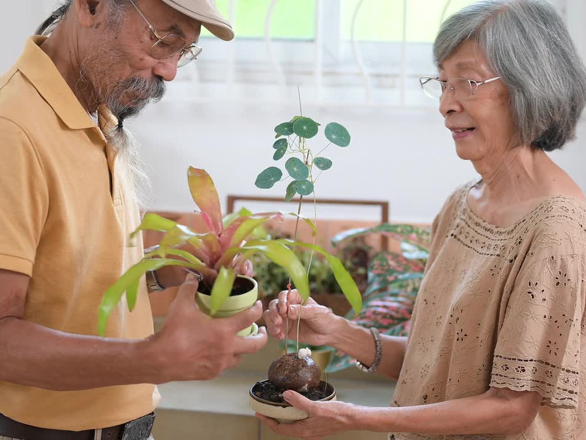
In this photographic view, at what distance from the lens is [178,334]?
1.01 metres

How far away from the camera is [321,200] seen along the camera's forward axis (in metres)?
2.80

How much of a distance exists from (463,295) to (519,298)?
0.16 m

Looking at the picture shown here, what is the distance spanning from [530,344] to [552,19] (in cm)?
67

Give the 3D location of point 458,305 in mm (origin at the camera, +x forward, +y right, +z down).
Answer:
(1421, 343, 177)

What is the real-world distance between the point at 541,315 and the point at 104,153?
86 cm

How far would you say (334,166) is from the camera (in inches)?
118

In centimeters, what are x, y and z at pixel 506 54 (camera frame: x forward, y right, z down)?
(138, 43, -33)

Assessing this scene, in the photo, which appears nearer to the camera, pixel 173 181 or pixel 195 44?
pixel 195 44

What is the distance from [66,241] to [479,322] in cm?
82

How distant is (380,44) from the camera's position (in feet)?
9.88

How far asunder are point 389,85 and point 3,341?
7.59ft

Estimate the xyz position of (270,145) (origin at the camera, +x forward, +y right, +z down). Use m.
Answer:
(2.96, -0.10, -0.33)

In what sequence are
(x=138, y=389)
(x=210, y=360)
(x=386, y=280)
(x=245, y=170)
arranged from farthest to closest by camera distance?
1. (x=245, y=170)
2. (x=386, y=280)
3. (x=138, y=389)
4. (x=210, y=360)

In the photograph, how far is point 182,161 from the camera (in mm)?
3000

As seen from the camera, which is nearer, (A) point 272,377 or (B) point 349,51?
(A) point 272,377

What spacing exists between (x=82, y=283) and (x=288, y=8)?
2147 mm

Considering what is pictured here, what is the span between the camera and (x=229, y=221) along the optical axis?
3.77 ft

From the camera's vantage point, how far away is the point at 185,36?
1232 mm

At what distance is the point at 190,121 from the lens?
300 centimetres

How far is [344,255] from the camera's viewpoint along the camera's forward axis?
110 inches

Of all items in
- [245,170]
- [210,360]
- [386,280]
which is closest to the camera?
[210,360]
